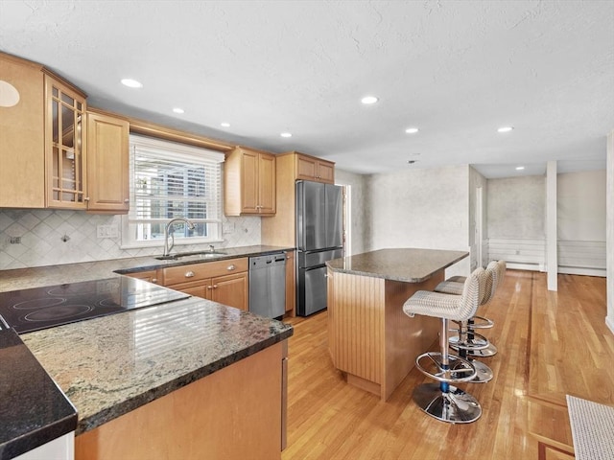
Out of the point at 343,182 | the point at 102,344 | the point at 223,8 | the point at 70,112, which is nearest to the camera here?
the point at 102,344

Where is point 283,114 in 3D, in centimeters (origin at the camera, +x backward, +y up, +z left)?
(-275, 107, 22)

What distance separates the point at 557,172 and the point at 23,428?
28.0 feet

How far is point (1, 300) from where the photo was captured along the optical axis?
1377 mm

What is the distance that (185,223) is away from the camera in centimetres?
343

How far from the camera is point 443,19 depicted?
4.86 ft

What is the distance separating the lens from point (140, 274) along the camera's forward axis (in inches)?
96.5

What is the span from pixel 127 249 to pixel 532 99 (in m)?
3.88

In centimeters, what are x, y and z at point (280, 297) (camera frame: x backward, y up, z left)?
(-369, -84, 33)

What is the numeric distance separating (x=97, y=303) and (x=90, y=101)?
1.96 m

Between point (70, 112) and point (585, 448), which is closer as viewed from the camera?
point (585, 448)

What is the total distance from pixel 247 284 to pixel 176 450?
260 centimetres

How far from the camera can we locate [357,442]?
5.60ft

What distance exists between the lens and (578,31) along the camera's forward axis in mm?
1567

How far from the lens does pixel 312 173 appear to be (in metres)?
4.16

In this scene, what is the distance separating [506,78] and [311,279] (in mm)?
2862

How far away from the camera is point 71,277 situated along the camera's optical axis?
1960mm

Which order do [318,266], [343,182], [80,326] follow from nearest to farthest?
[80,326], [318,266], [343,182]

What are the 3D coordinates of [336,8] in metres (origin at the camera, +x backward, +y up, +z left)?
(-1.40, 1.04, -0.14)

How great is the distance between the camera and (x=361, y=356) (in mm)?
2207

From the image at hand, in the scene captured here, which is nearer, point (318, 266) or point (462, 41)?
point (462, 41)

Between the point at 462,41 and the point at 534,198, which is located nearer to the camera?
the point at 462,41

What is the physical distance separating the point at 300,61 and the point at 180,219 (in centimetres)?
201
